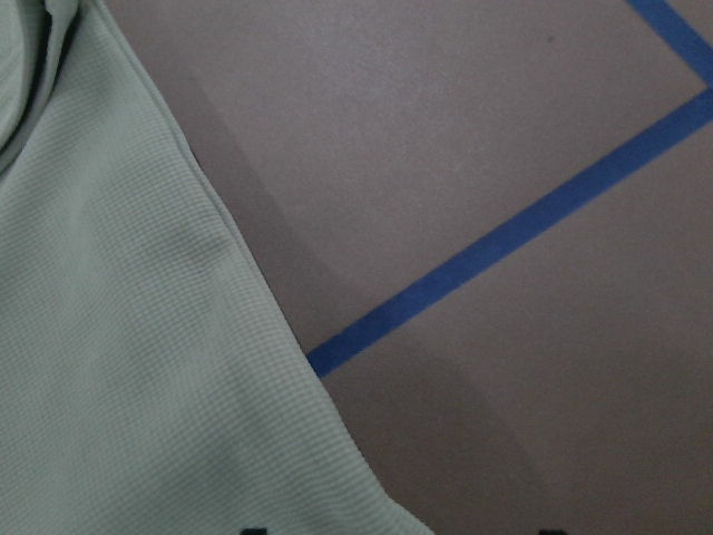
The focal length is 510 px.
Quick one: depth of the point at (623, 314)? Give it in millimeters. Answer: Its depth is about 165 millimeters.
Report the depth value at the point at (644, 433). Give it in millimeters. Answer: The depth is 157 millimeters.
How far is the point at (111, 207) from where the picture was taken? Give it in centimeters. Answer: Looks like 19.1 centimeters.
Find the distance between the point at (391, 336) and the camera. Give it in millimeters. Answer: I'd estimate 177 millimeters.
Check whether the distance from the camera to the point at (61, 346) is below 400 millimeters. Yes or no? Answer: yes
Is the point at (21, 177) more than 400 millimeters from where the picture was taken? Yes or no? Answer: no
